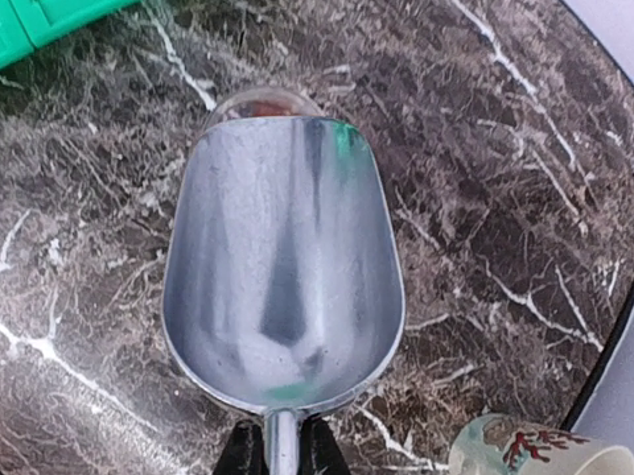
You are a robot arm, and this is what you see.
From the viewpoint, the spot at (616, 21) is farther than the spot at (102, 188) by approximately 127 millimeters.
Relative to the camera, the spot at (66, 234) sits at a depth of 285 millimeters.
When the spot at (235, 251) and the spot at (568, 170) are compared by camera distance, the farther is the spot at (568, 170).
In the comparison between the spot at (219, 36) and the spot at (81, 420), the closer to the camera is the spot at (81, 420).
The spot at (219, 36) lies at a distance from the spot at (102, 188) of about 148 millimeters.
